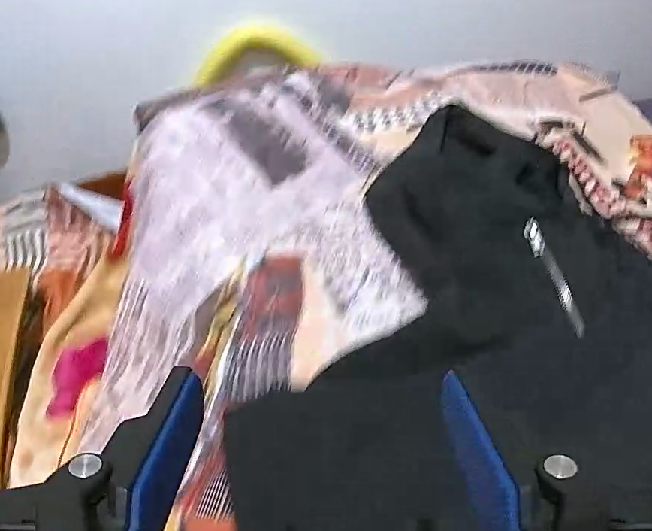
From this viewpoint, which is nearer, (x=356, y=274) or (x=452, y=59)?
(x=356, y=274)

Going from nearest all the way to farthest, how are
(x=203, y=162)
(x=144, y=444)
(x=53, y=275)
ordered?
(x=144, y=444) → (x=203, y=162) → (x=53, y=275)

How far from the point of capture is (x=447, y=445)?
26.0 centimetres

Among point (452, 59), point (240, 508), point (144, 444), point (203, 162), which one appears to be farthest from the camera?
point (452, 59)

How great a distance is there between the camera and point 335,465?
10.55 inches

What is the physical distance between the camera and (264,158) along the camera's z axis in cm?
49.1

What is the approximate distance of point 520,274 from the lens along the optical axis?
330mm

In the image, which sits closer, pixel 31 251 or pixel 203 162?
pixel 203 162

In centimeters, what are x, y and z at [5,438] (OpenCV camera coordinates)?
(-36.2, 19.8, 40.2)

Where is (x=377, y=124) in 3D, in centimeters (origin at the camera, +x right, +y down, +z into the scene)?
(6.5, -17.7, 55.7)

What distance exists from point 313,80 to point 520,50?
1053 millimetres

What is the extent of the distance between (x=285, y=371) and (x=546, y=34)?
1442 millimetres

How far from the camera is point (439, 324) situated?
12.30 inches

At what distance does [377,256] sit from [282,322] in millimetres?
109

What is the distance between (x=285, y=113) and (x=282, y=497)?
1.417ft

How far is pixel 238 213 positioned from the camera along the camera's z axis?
0.443 meters

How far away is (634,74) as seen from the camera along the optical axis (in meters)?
1.370

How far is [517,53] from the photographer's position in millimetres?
1301

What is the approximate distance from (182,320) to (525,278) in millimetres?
292

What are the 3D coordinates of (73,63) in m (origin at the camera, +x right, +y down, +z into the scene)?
(-0.752, -0.598, 1.129)

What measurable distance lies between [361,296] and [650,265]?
0.264m

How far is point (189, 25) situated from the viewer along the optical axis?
112.9 centimetres
